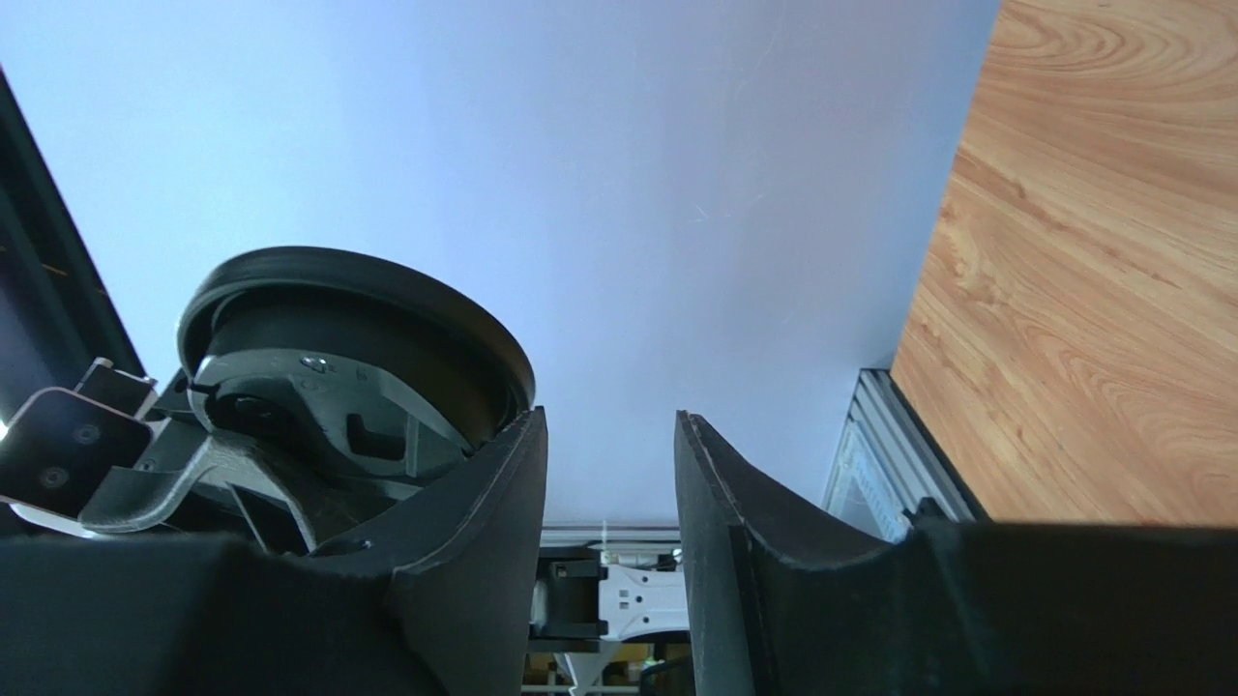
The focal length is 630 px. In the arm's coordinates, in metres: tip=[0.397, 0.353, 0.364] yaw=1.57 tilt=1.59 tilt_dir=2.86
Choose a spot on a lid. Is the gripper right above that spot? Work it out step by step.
Lid: pixel (349, 341)
Where the gripper would land: right of the picture
Offset right in the picture ~ 0.012 m (as if seen from straight overhead; perspective puts the point's pixel left of the landing spot)
Offset up in the picture ~ 0.008 m
Picture right, in the arm's axes = (cos(yaw), sin(yaw)) = (cos(1.57), sin(1.57)) = (0.001, 1.000)
Picture up, in the arm's axes = (-sin(yaw), cos(yaw)) = (-1.000, 0.001)
Move = offset right * picture right + offset up * picture up = 0.012 * (0.001, 1.000) + 0.008 * (-1.000, 0.001) = (-0.008, 0.012) m
Target = tip + move = (0.397, 0.353) + (-0.008, 0.012) = (0.389, 0.365) m
Distance to move = sqrt((-0.008)**2 + 0.012**2) = 0.014 m
Lined up (within 0.02 m)? 0.014 < 0.02, so yes
